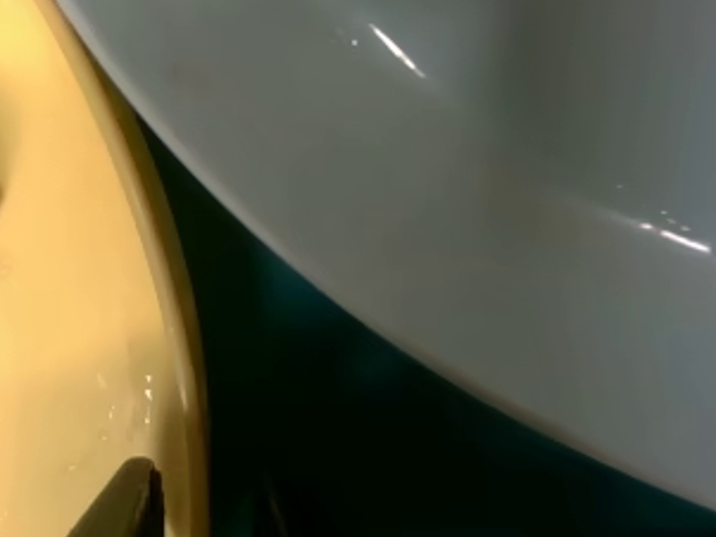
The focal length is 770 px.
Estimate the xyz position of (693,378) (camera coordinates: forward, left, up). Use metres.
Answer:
(0.073, -0.028, -0.009)

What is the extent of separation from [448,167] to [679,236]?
22 millimetres

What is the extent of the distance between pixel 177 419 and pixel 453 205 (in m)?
0.044

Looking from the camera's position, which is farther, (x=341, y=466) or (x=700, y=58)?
(x=341, y=466)

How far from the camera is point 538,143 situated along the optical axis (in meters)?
0.080

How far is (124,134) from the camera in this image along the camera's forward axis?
8.6 cm

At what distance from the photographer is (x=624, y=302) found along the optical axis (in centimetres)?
7.6

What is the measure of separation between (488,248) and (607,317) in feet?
0.039

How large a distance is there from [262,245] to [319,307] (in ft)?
0.033

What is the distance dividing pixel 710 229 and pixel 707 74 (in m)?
0.014

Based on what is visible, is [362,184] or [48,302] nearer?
[362,184]

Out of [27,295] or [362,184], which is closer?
[362,184]

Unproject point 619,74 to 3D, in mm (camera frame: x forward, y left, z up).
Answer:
(77, -24, 18)

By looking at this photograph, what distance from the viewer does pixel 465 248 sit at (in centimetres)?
7.5

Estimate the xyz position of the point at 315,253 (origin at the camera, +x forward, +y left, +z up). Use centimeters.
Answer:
(6.8, 0.4, 0.1)

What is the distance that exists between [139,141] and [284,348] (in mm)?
31

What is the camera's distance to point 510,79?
79 millimetres

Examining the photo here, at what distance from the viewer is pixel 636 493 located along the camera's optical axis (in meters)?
0.093

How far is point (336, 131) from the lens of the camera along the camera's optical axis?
2.95 inches

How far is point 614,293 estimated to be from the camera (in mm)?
76

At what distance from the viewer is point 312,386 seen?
0.315ft
